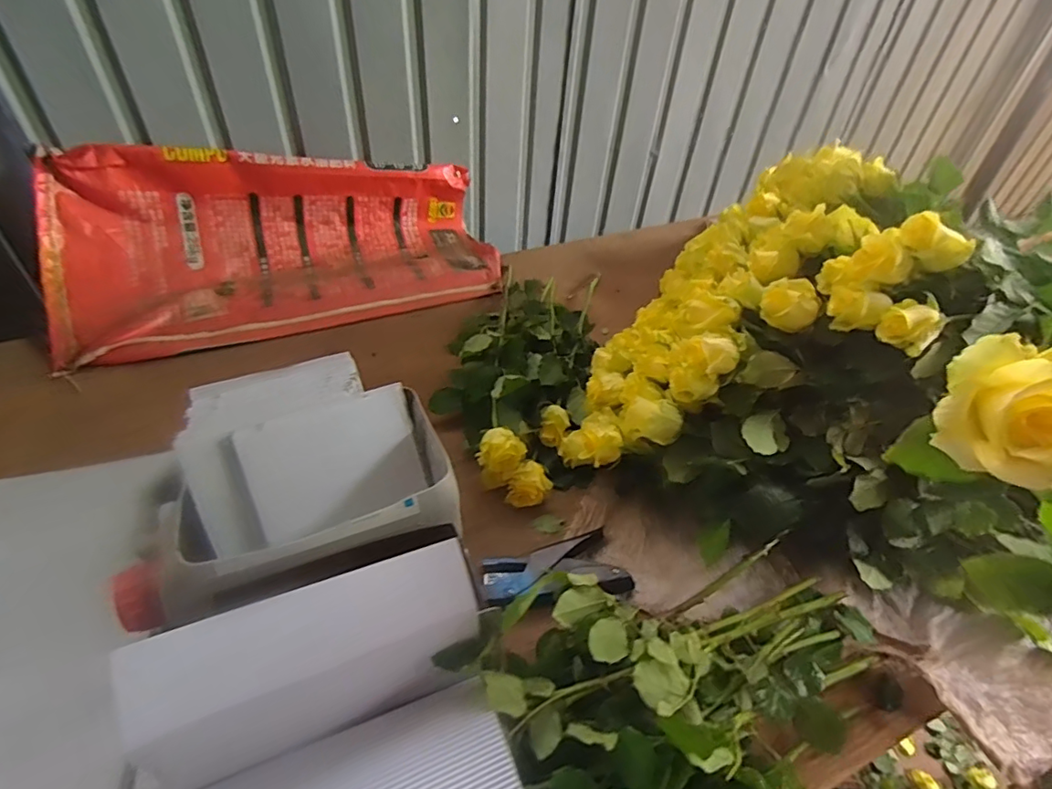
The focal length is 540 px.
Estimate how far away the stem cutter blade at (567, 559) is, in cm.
55.9
